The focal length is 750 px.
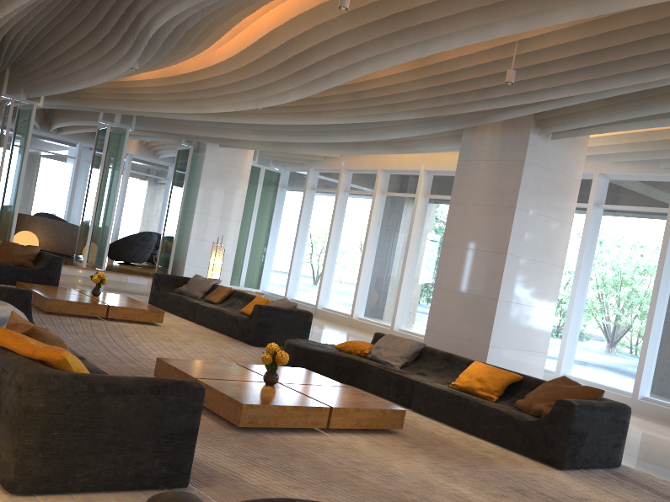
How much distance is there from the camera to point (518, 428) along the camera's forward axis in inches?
252

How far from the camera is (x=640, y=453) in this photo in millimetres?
7513

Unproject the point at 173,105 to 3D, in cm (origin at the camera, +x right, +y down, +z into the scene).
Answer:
(-294, -264, 1378)

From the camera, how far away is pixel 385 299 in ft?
51.7

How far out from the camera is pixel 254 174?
19.0m

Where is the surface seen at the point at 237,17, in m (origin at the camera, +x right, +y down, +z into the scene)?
(-1.17, -2.79, 9.08)

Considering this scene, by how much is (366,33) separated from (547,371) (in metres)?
6.77

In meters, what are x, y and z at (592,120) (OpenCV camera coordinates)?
(3.05, -1.54, 8.83)

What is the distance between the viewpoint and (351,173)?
57.2 ft

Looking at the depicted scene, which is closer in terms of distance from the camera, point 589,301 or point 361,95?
point 361,95

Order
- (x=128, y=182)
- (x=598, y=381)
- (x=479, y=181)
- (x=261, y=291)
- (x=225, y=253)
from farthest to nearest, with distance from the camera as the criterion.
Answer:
(x=128, y=182)
(x=261, y=291)
(x=225, y=253)
(x=598, y=381)
(x=479, y=181)

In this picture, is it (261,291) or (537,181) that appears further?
(261,291)

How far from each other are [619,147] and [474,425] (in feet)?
20.4

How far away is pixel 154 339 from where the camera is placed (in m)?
9.21

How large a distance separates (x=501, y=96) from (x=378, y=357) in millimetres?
3397

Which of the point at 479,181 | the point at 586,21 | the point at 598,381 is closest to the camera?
the point at 586,21

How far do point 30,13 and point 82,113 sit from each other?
844 cm

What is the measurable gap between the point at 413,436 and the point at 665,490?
2096 mm

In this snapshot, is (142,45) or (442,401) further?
(142,45)

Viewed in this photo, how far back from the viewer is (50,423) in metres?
3.51

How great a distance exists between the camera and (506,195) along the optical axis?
1002 cm

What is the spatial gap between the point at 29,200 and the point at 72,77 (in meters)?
10.7

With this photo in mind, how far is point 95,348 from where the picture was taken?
7799 millimetres
